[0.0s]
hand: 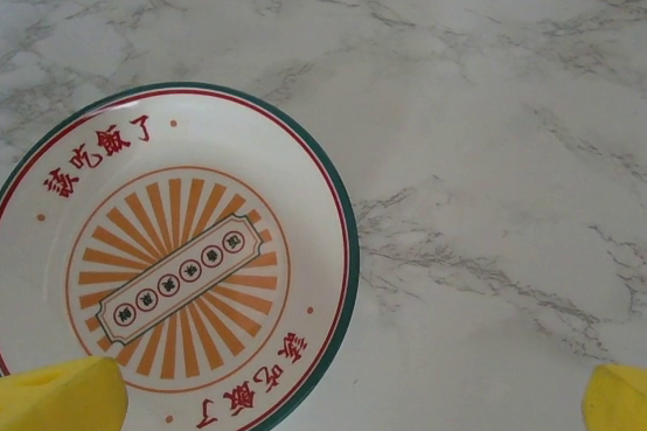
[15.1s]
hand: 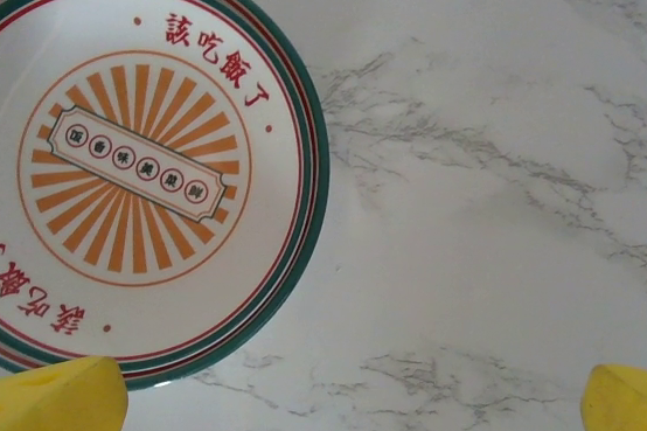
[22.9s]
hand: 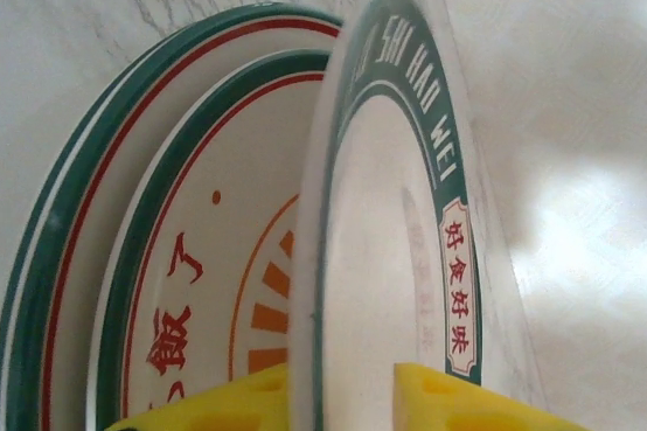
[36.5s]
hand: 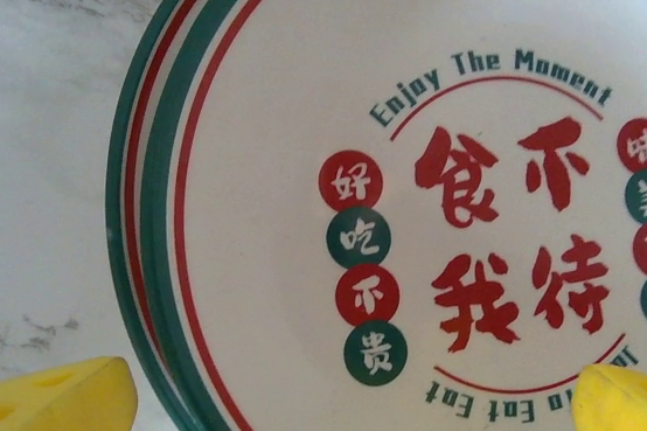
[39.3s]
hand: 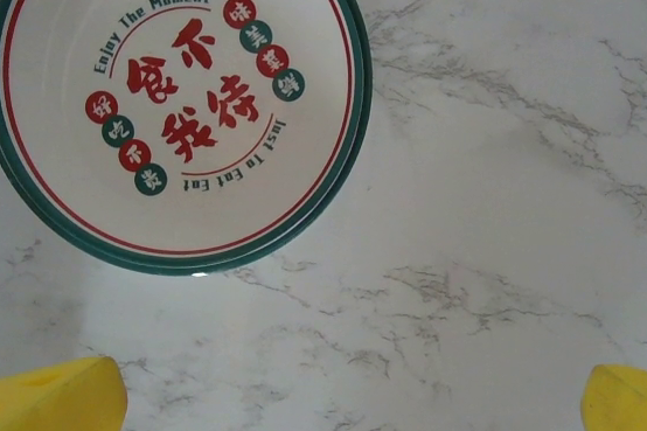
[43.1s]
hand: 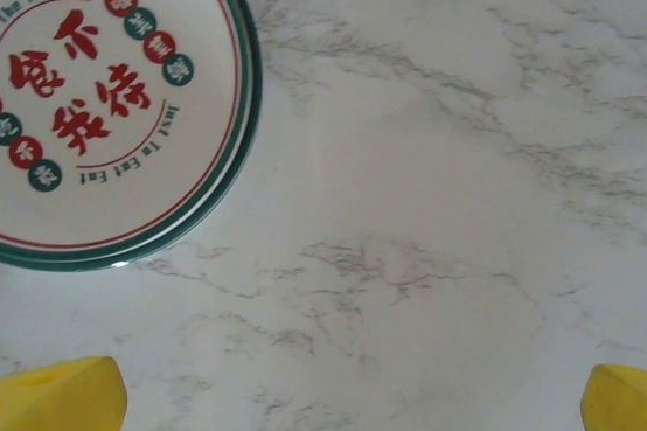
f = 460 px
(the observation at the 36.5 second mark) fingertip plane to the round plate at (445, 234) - 3.8 cm
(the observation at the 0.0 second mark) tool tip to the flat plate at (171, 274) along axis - 14.0 cm
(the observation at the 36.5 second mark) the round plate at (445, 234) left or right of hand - right
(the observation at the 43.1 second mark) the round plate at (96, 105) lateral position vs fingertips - 13.2 cm left
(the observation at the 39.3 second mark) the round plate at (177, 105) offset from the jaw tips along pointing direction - 16.6 cm
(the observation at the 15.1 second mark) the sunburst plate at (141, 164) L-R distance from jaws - 10.2 cm left
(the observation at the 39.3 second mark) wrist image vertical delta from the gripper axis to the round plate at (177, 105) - 2.0 cm up
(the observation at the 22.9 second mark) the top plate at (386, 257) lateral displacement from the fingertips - 1.0 cm right
